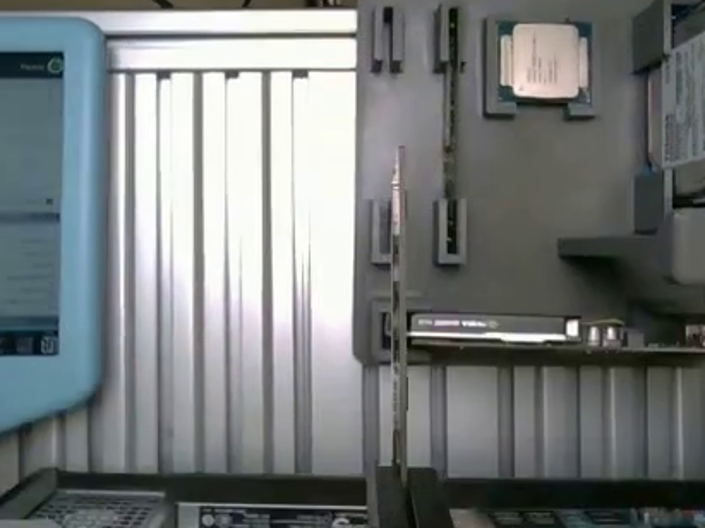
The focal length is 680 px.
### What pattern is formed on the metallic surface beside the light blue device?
Parallel vertical grooves

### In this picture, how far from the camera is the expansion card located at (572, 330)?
0.317 metres

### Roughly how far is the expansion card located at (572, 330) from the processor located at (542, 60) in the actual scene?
0.156 metres

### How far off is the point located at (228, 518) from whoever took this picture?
0.377 metres

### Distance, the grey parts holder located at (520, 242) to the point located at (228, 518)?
0.225 metres

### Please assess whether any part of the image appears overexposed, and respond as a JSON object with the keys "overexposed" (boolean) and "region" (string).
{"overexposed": true, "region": "the bright metallic surface left of the centre"}

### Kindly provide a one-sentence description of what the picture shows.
The picture shows a grooved metallic work surface with a light blue framed screen at the left and a grey holder carrying a processor and other computer components at the right.

